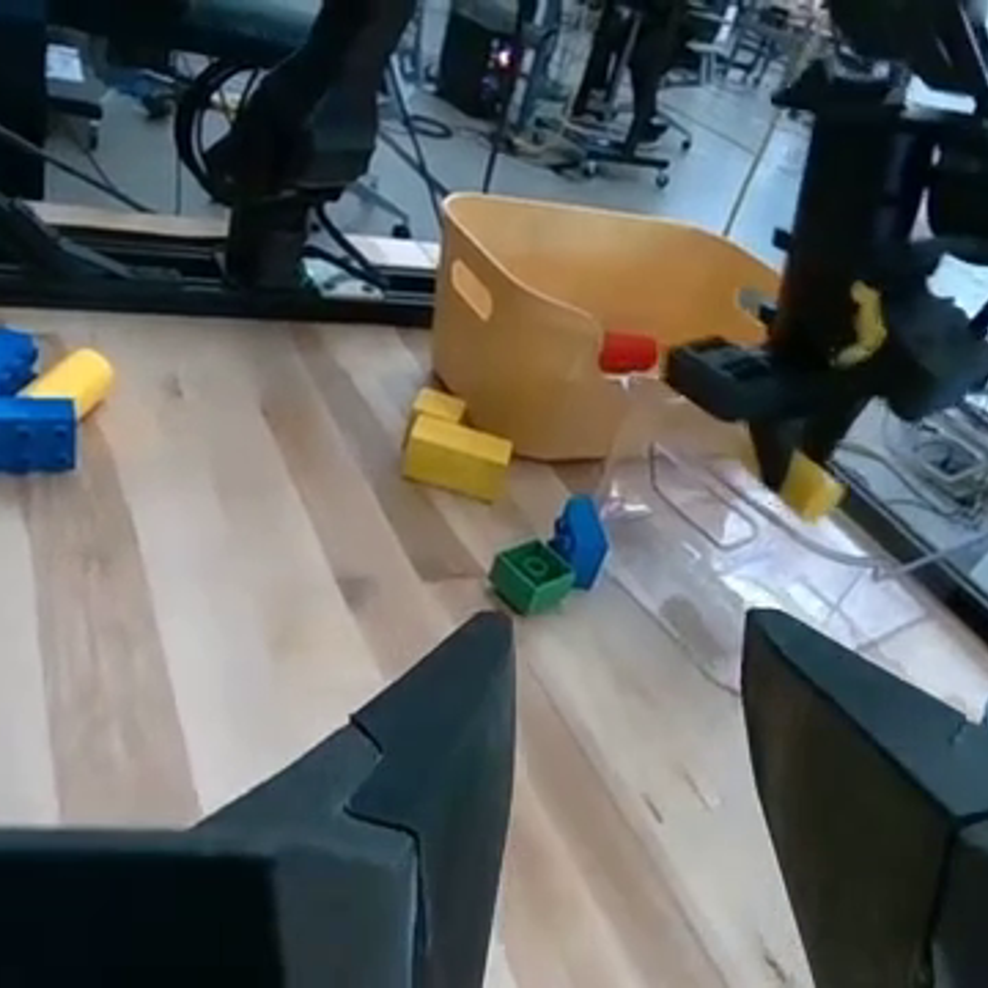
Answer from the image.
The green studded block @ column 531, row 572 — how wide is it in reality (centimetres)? 3.9 centimetres
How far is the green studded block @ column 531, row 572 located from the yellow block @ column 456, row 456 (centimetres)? 10.1 centimetres
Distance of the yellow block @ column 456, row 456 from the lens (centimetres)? 53.8 centimetres
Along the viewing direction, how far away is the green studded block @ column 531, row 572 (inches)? 18.6 inches
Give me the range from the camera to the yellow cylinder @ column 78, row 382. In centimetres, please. 48.6 centimetres
